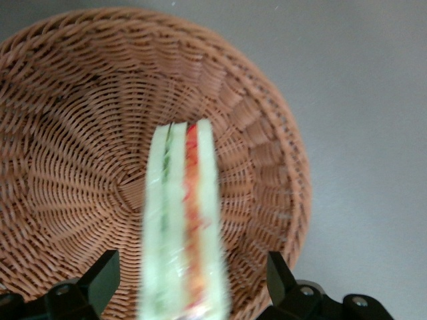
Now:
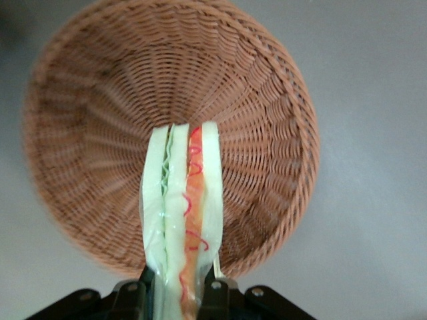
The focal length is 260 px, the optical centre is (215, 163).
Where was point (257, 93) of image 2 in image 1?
[241, 132]
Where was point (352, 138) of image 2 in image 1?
[337, 182]
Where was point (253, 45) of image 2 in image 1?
[242, 85]
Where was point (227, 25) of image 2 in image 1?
[214, 59]
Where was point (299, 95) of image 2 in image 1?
[291, 143]
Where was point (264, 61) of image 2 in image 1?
[254, 102]
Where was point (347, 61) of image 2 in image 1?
[333, 104]
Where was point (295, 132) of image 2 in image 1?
[285, 182]
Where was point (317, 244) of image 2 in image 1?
hidden
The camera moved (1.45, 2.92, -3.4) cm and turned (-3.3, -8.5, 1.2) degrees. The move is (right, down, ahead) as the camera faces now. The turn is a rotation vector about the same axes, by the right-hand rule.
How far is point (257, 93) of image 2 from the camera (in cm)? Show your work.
Same point in image 1: (241, 132)
Lens distortion: small
With the camera's turn undone = (241, 132) rotated by (3.3, 8.5, -1.2) degrees = (280, 115)
Disparity in x = 280 - 257 = 23 px
Pixels from centre = 280 - 215 = 65 px
Depth = (focal length * move right - pixels from centre * move ahead) / disparity = (260 * 1.45 - 65 * (-3.4)) / 23 = (377 - (-221)) / 23 = 598 / 23 = 26.0 cm
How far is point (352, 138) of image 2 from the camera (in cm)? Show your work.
Same point in image 1: (337, 182)
Lens distortion: small
With the camera's turn undone = (337, 182) rotated by (3.3, 8.5, -1.2) degrees = (388, 165)
Disparity in x = 388 - 352 = 36 px
Pixels from centre = 388 - 215 = 173 px
Depth = (focal length * move right - pixels from centre * move ahead) / disparity = (260 * 1.45 - 173 * (-3.4)) / 36 = (377 - (-588.2)) / 36 = 965.2 / 36 = 26.8 cm
